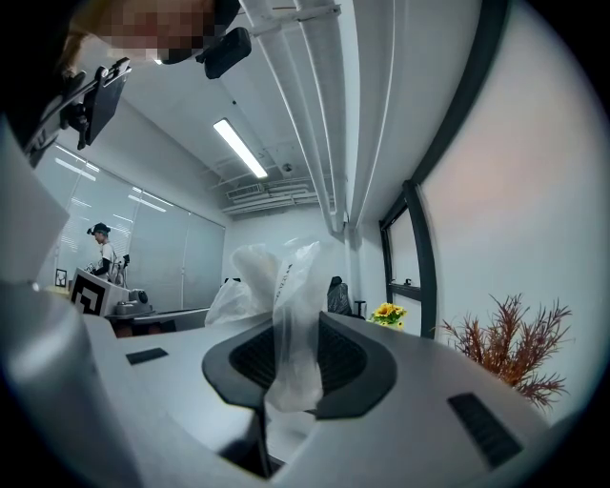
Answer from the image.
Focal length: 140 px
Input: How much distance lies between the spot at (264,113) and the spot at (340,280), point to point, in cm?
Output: 303.4
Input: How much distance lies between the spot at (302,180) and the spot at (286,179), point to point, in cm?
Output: 37.4
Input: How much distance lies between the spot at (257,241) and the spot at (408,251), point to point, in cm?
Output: 314.3
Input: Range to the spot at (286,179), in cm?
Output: 314.4
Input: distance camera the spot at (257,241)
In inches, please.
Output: 138.1
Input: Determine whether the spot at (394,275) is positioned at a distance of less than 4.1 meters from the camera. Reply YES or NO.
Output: YES.
